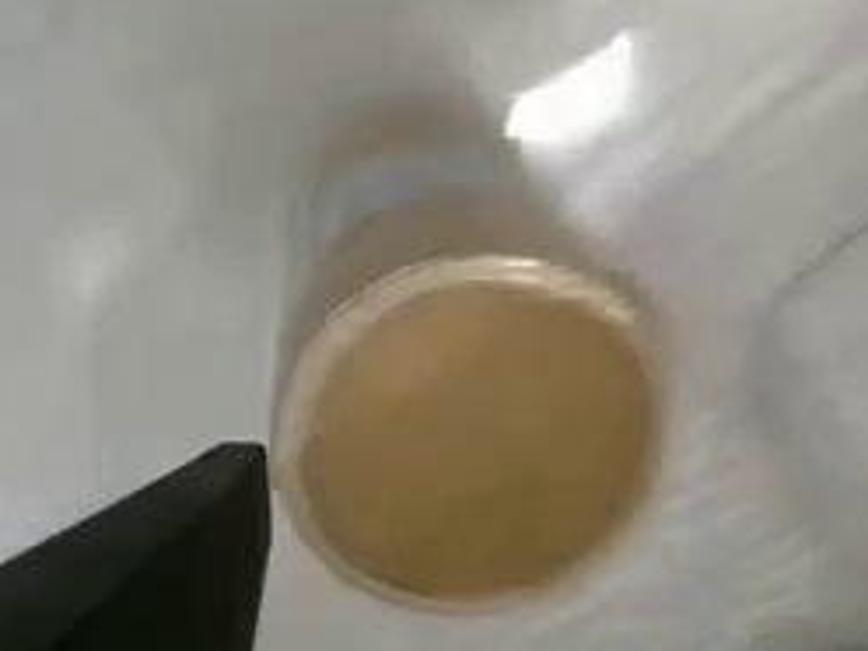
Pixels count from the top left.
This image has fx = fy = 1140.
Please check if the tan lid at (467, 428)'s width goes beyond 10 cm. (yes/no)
No.
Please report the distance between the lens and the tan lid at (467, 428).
0.162 m.
